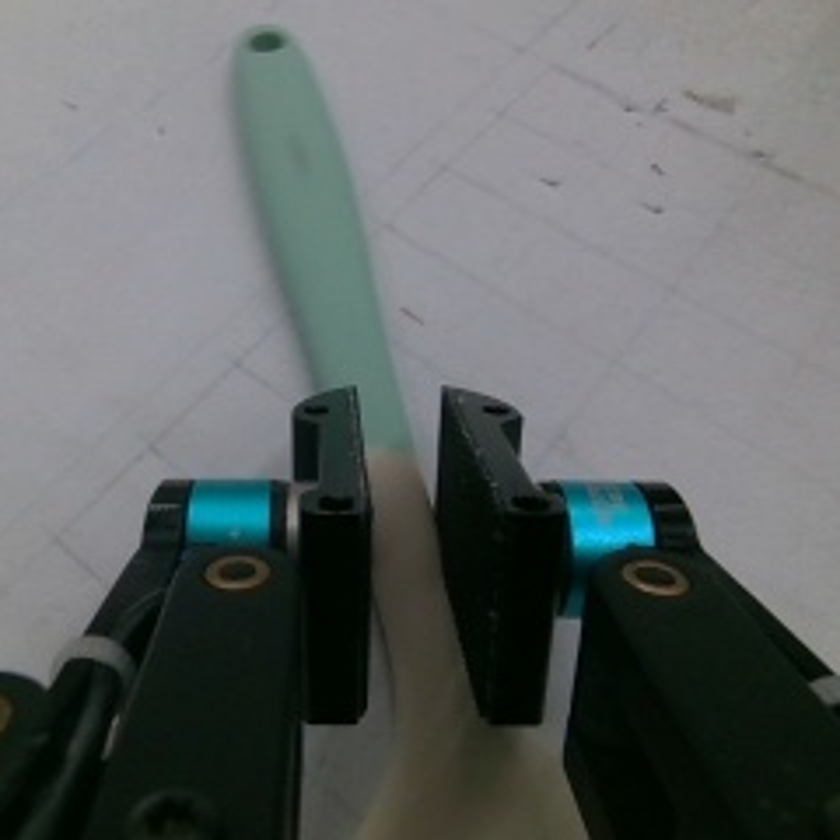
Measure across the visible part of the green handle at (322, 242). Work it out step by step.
Real size ≈ 1.7 cm
Edges: (273, 255), (362, 232)
Size in the image = sqrt((362 - 273)^2 + (255 - 232)^2) = 92 px
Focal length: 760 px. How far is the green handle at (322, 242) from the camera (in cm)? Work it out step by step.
Depth = focal length * real size / size in the image = 760 * 1.7 / 92 = 14.0 cm
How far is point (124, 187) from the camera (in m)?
0.147
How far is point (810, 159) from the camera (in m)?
0.149
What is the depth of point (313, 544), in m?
0.074
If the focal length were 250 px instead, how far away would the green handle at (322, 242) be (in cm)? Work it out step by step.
Depth = focal length * real size / size in the image = 250 * 1.7 / 92 = 4.6 cm
